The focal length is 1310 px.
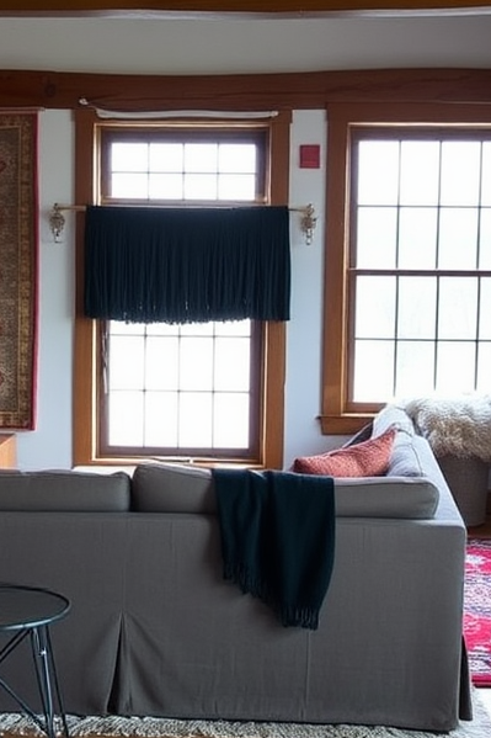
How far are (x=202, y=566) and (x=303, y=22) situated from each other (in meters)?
4.02

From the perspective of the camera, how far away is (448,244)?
7.42 meters

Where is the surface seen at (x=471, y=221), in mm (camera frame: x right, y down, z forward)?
(1262, -828, 7413)

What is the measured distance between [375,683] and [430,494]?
0.60m

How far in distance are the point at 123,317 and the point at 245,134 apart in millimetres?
1231

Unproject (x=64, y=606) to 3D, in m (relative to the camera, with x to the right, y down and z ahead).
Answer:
(-0.48, 0.63, 3.51)

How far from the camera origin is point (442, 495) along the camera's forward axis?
4321 millimetres

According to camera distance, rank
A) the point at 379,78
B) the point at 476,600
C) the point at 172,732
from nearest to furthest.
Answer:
the point at 172,732 → the point at 476,600 → the point at 379,78

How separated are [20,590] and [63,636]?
1.30 ft

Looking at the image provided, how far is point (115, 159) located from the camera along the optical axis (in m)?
7.42

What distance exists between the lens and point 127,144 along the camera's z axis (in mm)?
7400

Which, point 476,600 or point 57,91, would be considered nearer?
point 476,600

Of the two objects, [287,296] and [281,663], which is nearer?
[281,663]

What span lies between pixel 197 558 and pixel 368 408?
3.57 meters

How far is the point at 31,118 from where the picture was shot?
7.28 m

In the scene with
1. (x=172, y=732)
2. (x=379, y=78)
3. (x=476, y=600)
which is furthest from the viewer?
(x=379, y=78)

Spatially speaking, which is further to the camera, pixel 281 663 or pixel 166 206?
pixel 166 206

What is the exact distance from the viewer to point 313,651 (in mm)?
4059

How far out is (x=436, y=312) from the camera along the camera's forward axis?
24.4 feet

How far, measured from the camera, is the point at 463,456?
6.83 metres

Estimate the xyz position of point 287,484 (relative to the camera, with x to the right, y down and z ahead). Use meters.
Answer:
(0.13, 0.35, 4.02)

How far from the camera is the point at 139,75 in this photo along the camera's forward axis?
724cm

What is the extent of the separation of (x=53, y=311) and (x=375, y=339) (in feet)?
6.00
